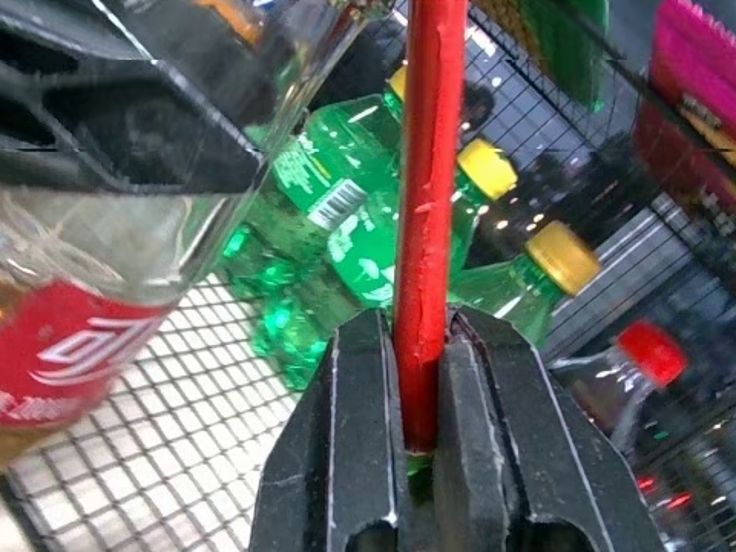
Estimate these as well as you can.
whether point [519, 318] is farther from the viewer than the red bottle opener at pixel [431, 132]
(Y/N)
Y
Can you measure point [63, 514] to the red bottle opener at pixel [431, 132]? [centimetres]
17.4 centimetres
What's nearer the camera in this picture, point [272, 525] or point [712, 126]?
point [272, 525]
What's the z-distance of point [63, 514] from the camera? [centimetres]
18.7 centimetres
